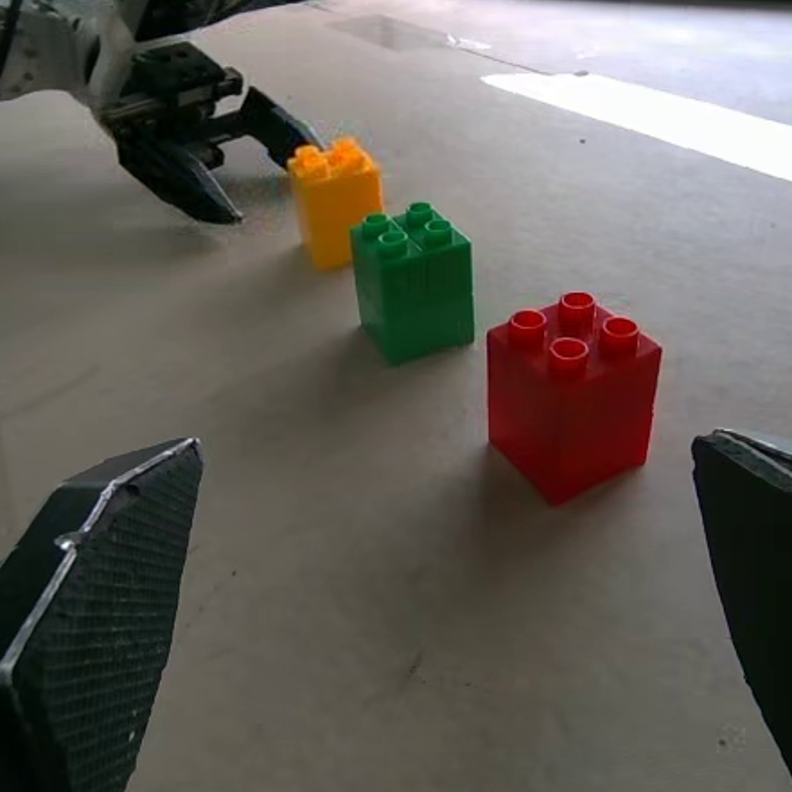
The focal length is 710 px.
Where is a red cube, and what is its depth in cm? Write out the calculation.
Location: (572, 399)
Edge pixels: (487, 397), (656, 397)
Size in the image = 656 − 487 = 169 px
Physical size ≈ 4.2 cm
Distance from the camera = focal length × physical size ÷ size in the image = 710 × 4.2 ÷ 169 = 17.6 cm
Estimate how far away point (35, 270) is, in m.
0.318
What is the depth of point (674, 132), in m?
0.355
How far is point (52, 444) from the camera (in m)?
0.221
